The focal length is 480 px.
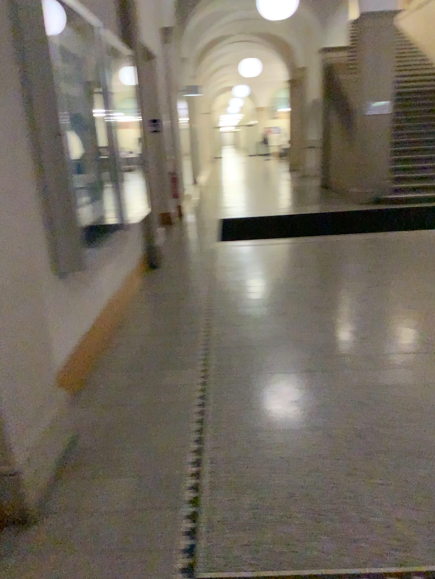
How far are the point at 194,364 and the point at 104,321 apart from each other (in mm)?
1099

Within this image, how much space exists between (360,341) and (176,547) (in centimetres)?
202

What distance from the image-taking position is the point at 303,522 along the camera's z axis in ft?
5.88

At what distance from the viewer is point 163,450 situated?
7.40 ft

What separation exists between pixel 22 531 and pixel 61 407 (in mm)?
860

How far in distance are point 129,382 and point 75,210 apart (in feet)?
3.73

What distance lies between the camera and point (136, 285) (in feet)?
15.9

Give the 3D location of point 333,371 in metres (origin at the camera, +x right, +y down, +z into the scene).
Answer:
(0.71, 0.53, 2.92)

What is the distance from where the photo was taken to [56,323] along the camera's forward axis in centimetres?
293

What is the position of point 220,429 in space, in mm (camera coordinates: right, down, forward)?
(16, 730, 2393)

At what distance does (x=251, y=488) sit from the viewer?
198 cm

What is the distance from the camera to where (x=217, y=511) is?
1.87 metres

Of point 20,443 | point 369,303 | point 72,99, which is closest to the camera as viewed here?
point 20,443

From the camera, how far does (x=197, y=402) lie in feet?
8.69

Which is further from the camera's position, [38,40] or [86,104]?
[86,104]

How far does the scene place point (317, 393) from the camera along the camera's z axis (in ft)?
8.77

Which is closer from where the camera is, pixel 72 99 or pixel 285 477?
pixel 285 477

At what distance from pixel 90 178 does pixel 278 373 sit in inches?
77.2

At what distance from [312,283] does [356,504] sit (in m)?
2.91

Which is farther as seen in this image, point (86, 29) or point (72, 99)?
point (86, 29)

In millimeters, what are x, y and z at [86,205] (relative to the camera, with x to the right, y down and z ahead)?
(-940, -558, 3471)

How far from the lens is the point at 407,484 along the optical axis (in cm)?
198

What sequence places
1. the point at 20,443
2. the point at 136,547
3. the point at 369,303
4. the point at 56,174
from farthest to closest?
1. the point at 369,303
2. the point at 56,174
3. the point at 20,443
4. the point at 136,547
